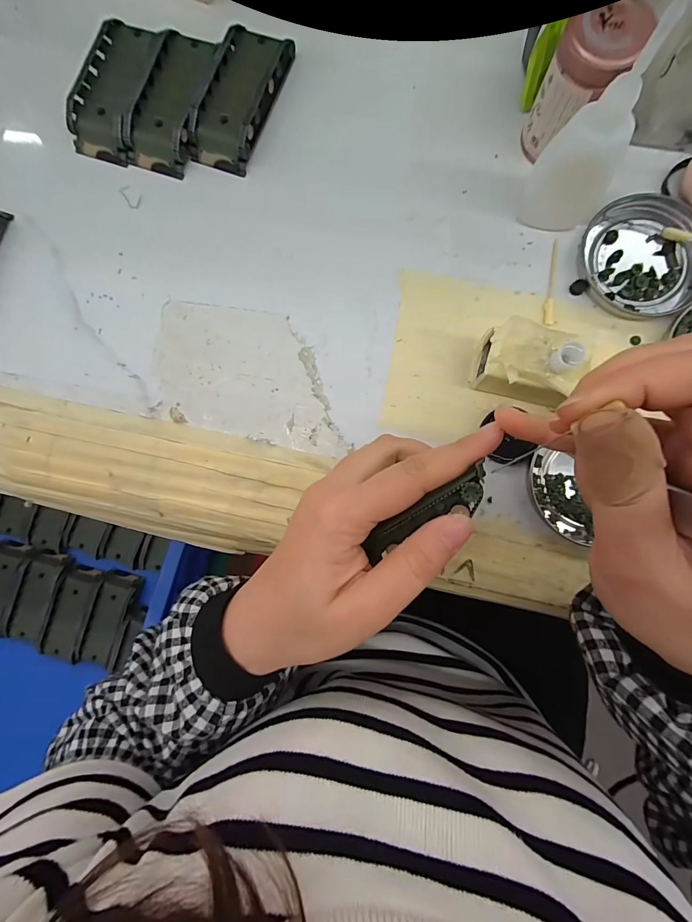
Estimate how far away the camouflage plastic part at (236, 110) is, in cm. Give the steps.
Endpoints: (264, 35), (216, 169)
Physical size ≈ 9.9 cm
Size in pixels = sqrt((264 - 216)^2 + (169 - 35)^2) = 142 px
Focal length ≈ 390 px
Distance from the camera = focal length * physical size / size in pixels = 390 * 9.9 / 142 = 27.2 cm
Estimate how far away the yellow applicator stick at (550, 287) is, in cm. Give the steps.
Endpoints: (554, 239), (549, 326)
Physical size ≈ 5.7 cm
Size in pixels = sqrt((554 - 549)^2 + (326 - 239)^2) = 87 px
Distance from the camera = focal length * physical size / size in pixels = 390 * 5.7 / 87 = 25.6 cm
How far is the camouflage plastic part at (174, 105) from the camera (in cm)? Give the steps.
Endpoints: (188, 37), (151, 171)
Physical size ≈ 9.8 cm
Size in pixels = sqrt((188 - 151)^2 + (171 - 37)^2) = 139 px
Distance from the camera = focal length * physical size / size in pixels = 390 * 9.8 / 139 = 27.5 cm
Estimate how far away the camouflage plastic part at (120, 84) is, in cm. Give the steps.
Endpoints: (126, 24), (88, 157)
Physical size ≈ 9.8 cm
Size in pixels = sqrt((126 - 88)^2 + (157 - 24)^2) = 138 px
Distance from the camera = focal length * physical size / size in pixels = 390 * 9.8 / 138 = 27.7 cm
